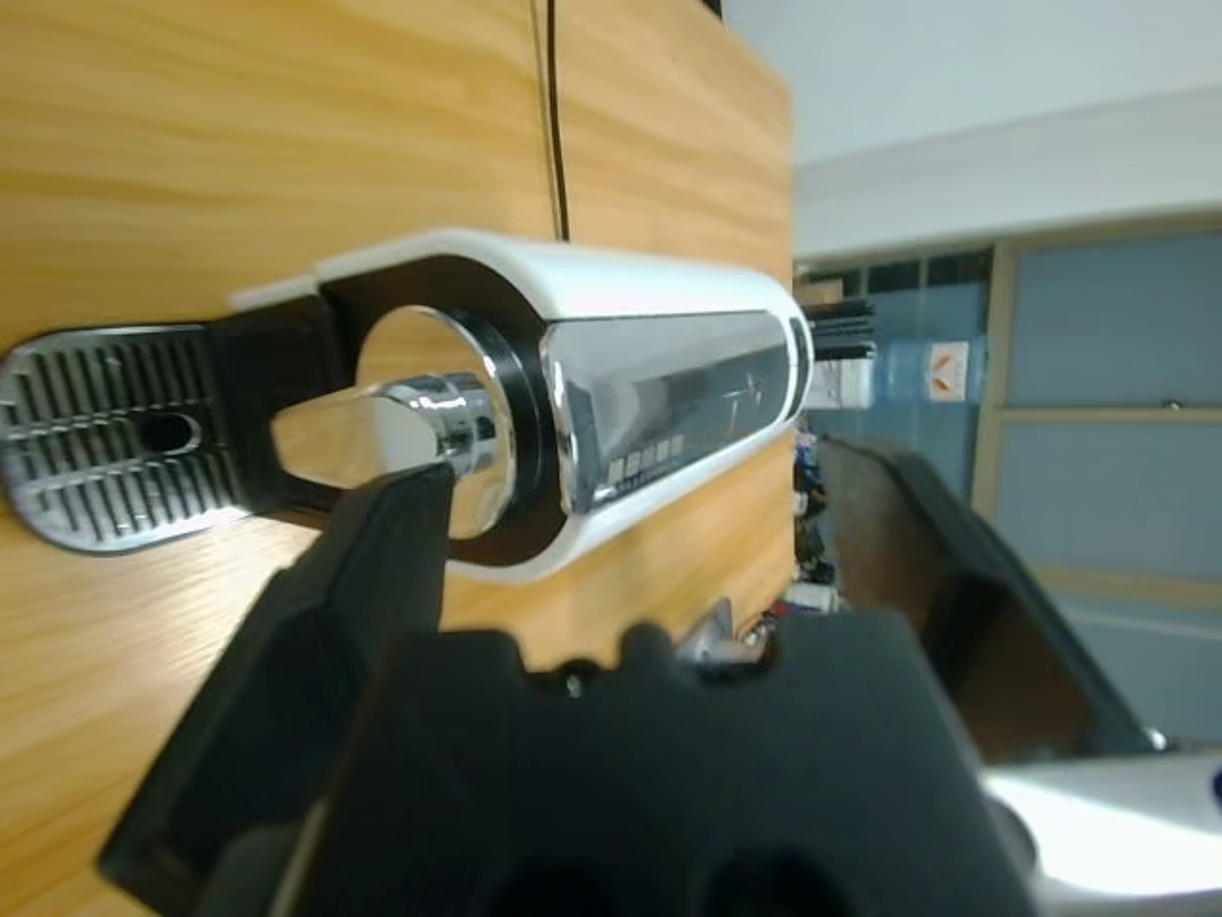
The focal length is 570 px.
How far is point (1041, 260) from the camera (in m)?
2.586
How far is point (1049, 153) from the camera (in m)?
2.085
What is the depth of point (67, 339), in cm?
19.5
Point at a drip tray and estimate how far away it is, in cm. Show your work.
Position in the image: (117, 459)
Endpoints: (87, 331), (137, 547)
Size in the image = sqrt((137 - 87)**2 + (547 - 331)**2) = 222 px
Physical size ~ 8.1 cm
Depth = focal length * physical size / size in the image = 570 * 8.1 / 222 = 20.8 cm
